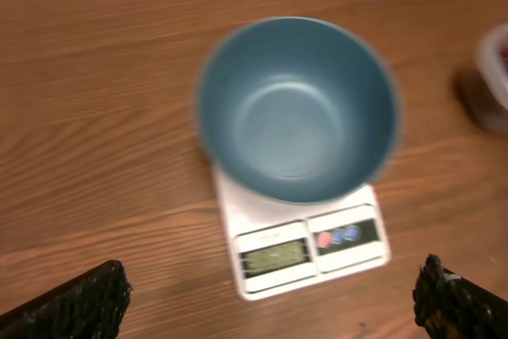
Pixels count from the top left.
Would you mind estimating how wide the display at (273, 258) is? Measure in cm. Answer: 2.2
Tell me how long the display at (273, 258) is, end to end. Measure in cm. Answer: 6.1
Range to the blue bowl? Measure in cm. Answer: 32.0
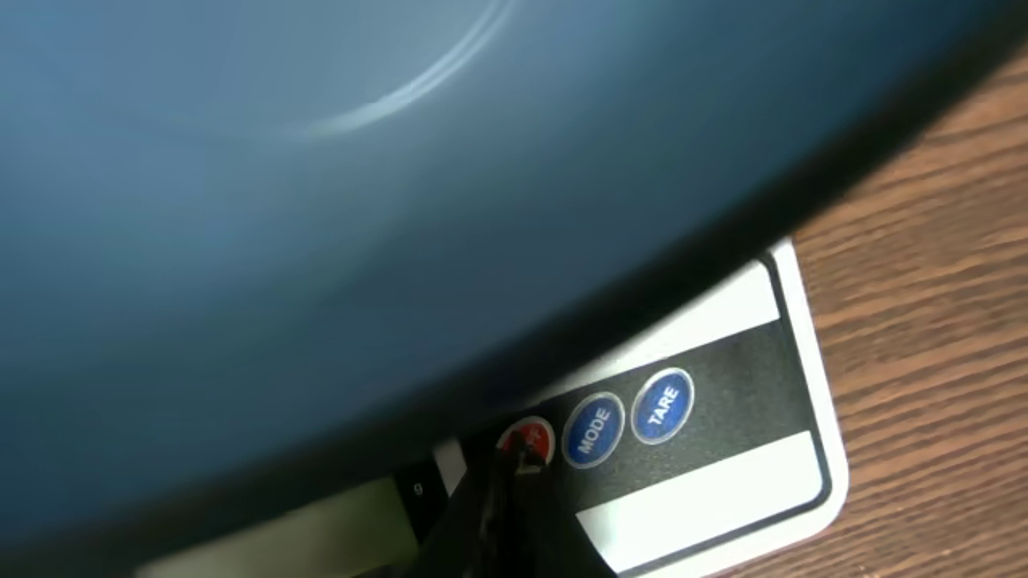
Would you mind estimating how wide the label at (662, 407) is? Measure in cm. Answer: 1.1
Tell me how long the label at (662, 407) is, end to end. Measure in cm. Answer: 1.6
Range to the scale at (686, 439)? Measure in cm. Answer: 10.3
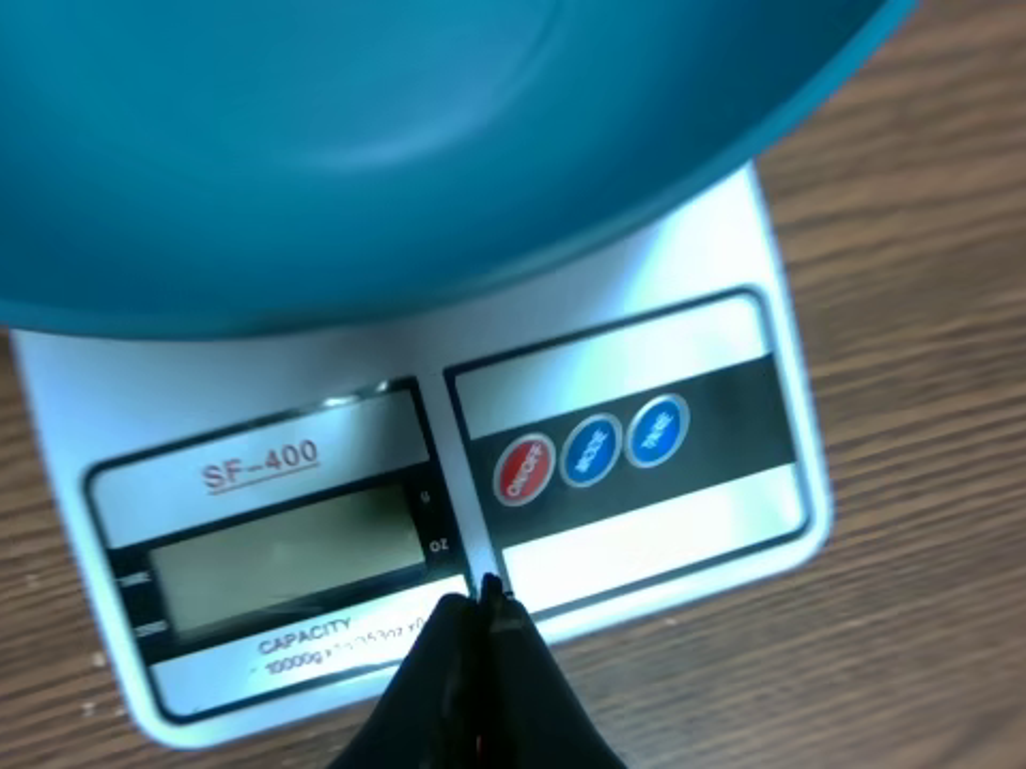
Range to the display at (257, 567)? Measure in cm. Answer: 14.0
